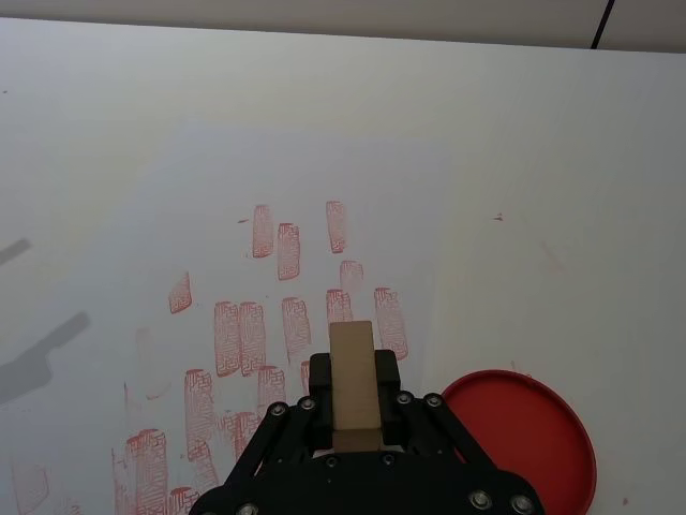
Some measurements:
Estimate the distance from the camera to pixel [258, 219]. (Unit: centimetres) Answer: 26.8 centimeters
Can you estimate how far pixel [392, 209] is from pixel [466, 268]? (Unit: centimetres) Answer: 6.0 centimeters
Camera-to-pixel [466, 268] range? (Unit: centimetres) Answer: 23.5 centimeters
Distance of pixel [458, 115] from the lens? (Unit: centimetres) Answer: 31.2 centimeters
Based on this photo, what's the distance between pixel [323, 109] and pixel [258, 219]? (Unit: centimetres) Answer: 11.7 centimeters
which is nearer, pixel [677, 377] or pixel [181, 182] Answer: pixel [677, 377]
In terms of distance from the camera, by what margin does pixel [323, 109] exceed pixel [392, 209]? (Unit: centimetres) Answer: 6.6 centimeters
